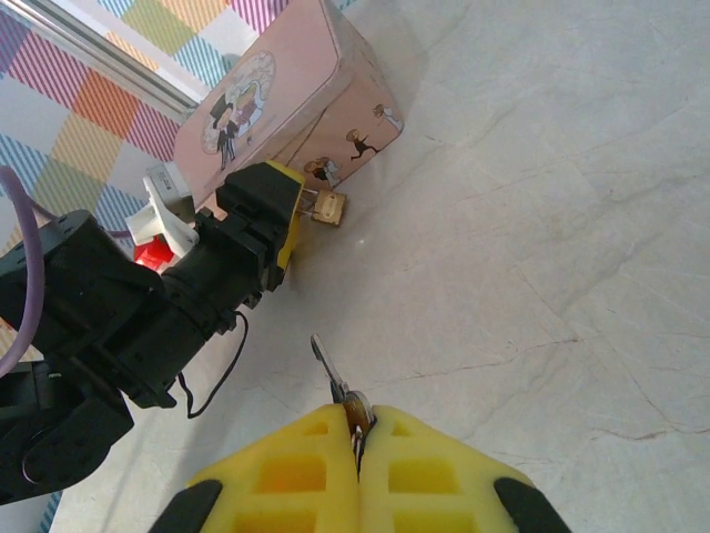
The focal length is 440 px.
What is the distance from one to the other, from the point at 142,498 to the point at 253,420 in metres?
0.181

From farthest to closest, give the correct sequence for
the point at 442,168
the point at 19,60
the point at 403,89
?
1. the point at 19,60
2. the point at 403,89
3. the point at 442,168

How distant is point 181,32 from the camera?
67.2 centimetres

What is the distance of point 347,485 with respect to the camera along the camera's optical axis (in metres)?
0.062

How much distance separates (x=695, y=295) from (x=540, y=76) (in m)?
0.186

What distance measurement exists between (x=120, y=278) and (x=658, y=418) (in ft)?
0.932

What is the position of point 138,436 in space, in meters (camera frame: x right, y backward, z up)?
(-0.243, -0.496, -0.193)

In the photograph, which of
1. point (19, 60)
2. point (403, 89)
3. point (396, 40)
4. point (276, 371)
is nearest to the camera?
point (276, 371)

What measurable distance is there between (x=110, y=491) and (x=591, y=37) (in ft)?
2.075

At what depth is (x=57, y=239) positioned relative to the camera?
233 mm

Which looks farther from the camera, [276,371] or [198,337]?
[276,371]

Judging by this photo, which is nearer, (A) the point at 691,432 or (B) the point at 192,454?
(A) the point at 691,432

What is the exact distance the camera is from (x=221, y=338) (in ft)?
1.497

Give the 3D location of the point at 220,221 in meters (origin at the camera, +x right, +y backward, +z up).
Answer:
(-0.093, -0.312, 0.033)

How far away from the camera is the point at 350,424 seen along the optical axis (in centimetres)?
8.3

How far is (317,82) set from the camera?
13.35 inches

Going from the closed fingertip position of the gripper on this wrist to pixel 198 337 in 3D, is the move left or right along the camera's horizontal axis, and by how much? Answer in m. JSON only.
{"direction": "left", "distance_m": 0.105}

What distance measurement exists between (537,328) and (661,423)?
0.235 feet

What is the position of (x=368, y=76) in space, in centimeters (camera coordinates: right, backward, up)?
(1.5, -35.2, 15.5)

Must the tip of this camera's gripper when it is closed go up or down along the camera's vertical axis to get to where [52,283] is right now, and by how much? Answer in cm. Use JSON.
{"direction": "up", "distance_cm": 2.7}

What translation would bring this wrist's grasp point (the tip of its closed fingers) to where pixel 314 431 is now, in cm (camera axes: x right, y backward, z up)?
(-0.8, 1.3, 0.5)

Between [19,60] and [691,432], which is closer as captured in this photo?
[691,432]

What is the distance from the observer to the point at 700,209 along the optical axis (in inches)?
8.43

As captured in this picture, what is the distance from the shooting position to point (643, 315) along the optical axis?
21.4cm

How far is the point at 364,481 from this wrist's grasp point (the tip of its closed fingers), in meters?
0.030

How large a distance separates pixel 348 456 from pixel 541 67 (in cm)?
32.8

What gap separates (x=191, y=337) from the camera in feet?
0.951
